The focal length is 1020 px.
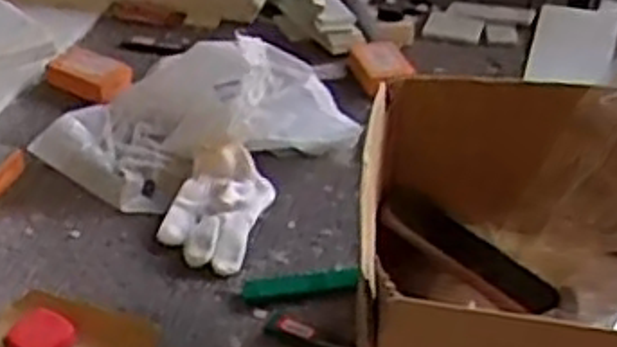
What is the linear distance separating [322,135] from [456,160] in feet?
0.85

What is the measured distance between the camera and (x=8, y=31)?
1.31m

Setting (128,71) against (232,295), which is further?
(128,71)

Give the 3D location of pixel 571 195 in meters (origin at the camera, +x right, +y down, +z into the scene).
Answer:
(0.218, 0.018, 0.859)

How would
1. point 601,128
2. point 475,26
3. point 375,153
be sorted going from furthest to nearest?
point 475,26
point 601,128
point 375,153

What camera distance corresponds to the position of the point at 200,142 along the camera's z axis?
3.518 ft

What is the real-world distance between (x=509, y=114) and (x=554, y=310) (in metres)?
0.16

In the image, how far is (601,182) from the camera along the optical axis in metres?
0.85

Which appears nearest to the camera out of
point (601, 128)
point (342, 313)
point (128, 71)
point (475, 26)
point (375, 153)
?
point (375, 153)

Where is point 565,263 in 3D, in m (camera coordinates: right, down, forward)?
(0.218, 0.076, 0.875)

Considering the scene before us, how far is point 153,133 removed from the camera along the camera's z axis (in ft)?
3.66

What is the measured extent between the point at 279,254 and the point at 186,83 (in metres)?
0.28

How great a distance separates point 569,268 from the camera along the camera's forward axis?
874mm

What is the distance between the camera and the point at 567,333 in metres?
0.60

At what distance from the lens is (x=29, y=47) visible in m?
1.28

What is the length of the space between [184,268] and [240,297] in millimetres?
65

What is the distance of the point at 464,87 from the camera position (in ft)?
2.74

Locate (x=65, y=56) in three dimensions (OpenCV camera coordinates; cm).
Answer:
(-30.3, -14.6, 125.5)

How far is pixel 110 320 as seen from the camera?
0.88m

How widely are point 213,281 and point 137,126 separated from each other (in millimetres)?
240

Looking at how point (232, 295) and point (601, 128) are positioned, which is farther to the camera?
point (232, 295)

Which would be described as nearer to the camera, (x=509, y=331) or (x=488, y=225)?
(x=509, y=331)

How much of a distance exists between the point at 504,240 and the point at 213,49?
40.2 centimetres
